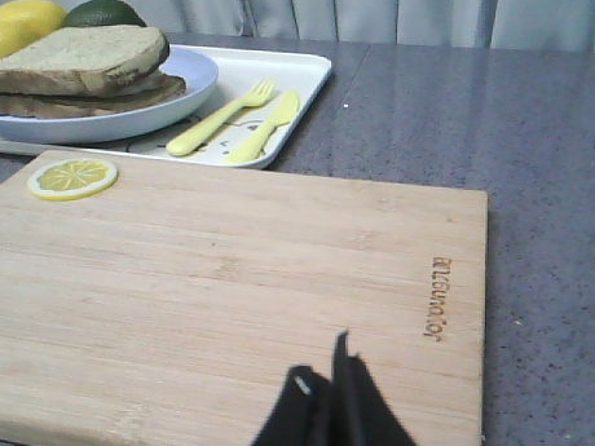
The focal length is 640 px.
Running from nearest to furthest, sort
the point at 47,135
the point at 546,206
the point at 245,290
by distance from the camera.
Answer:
the point at 245,290
the point at 546,206
the point at 47,135

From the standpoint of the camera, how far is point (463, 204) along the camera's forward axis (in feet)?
1.342

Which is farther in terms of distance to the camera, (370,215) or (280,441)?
(370,215)

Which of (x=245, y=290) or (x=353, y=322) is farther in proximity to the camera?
(x=245, y=290)

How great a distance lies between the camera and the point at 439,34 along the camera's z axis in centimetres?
74.4

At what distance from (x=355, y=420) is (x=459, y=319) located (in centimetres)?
23.9

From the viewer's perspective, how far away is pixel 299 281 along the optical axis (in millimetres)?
349

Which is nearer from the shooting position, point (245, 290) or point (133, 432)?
point (133, 432)

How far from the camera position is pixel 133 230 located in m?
0.398

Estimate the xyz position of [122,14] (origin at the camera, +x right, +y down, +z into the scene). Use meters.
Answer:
(-0.181, -0.216, 0.676)

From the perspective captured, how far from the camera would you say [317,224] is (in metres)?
0.396

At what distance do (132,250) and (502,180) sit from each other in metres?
0.271

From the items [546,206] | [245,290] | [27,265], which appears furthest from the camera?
[546,206]

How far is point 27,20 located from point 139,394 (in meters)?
0.531

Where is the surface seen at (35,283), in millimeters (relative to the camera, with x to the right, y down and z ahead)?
(-143, 33, 355)

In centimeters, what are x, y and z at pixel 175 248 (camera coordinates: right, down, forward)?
(-7.2, 1.5, 38.0)

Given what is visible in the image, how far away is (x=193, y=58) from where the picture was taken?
0.647 meters

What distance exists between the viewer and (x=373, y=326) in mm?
315

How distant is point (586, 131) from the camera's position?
0.541 meters

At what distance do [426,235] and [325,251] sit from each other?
0.062 m

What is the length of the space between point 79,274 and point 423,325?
7.54 inches

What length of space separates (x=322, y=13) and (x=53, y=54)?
13.24 inches

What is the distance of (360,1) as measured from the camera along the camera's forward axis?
0.745m
